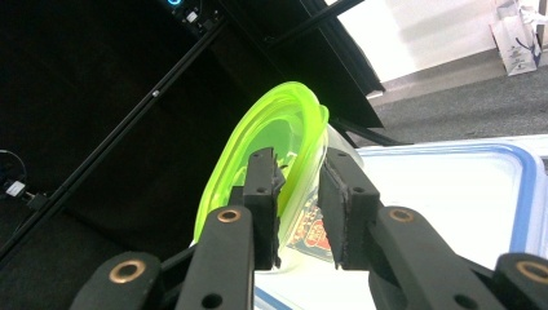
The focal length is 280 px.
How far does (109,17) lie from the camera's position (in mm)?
1049

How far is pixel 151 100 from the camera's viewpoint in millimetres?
1096

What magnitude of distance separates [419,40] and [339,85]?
21.08 inches

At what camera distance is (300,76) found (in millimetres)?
1467

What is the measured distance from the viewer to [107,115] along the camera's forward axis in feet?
3.418

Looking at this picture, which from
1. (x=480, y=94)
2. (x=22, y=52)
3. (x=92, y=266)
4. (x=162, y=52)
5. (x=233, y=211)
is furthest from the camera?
(x=480, y=94)

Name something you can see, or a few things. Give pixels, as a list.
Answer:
- small printed cup (309, 233)

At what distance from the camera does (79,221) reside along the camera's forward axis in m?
1.018

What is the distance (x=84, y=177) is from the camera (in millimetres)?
946

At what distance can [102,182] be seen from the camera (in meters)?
1.039

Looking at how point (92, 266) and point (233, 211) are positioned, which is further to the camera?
point (92, 266)

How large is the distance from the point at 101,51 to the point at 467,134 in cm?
152.9

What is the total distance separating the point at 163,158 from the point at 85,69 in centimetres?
42.4

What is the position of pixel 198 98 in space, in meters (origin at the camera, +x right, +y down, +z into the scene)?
(-0.342, -0.255, 1.279)

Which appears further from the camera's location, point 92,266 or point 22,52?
point 92,266

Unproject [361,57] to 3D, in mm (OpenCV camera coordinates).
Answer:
(515, -572, 1646)

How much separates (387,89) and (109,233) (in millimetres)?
1717

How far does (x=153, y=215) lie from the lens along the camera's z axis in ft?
3.775
